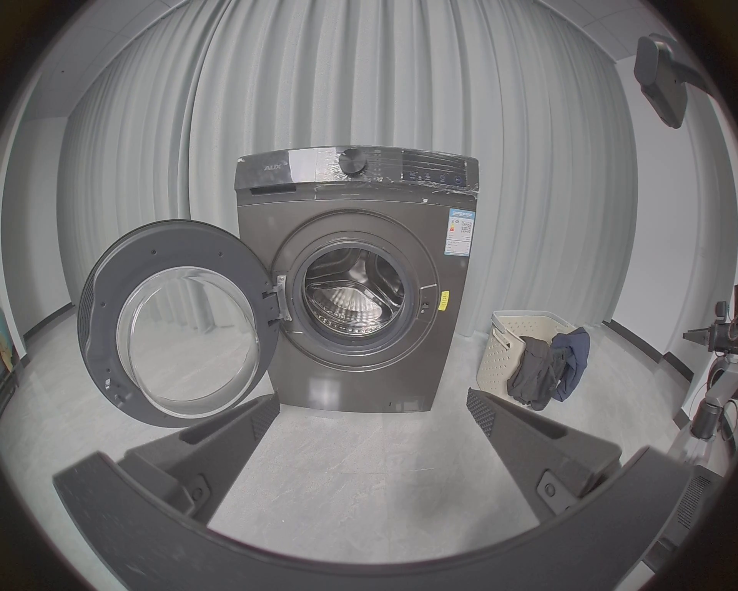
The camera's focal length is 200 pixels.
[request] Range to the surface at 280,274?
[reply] Around 49.7 cm
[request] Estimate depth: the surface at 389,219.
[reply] Around 43.5 cm
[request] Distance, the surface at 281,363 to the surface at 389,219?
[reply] Around 53.4 cm
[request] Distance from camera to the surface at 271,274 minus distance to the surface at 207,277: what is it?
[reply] Around 16.8 cm
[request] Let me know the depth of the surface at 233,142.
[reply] Around 76.4 cm
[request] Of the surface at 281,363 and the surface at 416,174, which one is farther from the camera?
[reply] The surface at 281,363
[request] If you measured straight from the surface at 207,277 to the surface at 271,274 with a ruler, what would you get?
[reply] Around 17.9 cm
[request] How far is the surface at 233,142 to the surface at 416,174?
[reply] Around 104.0 cm
